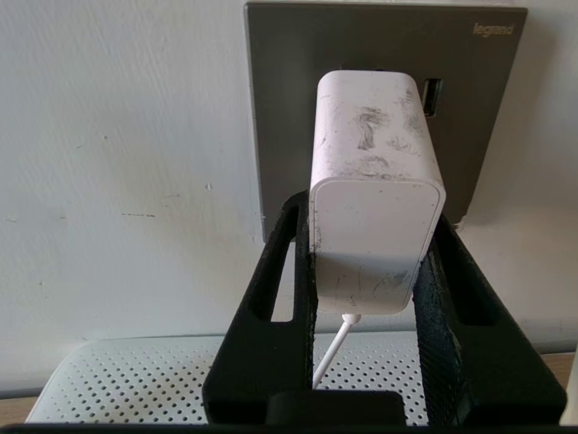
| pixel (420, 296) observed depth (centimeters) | 10.3 |
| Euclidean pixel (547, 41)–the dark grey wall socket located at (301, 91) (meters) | 0.088 |
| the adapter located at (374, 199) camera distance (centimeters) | 9.0 |
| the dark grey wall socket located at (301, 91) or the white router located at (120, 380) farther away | white router |
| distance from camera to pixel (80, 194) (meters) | 0.162 |
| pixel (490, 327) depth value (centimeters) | 7.5 |
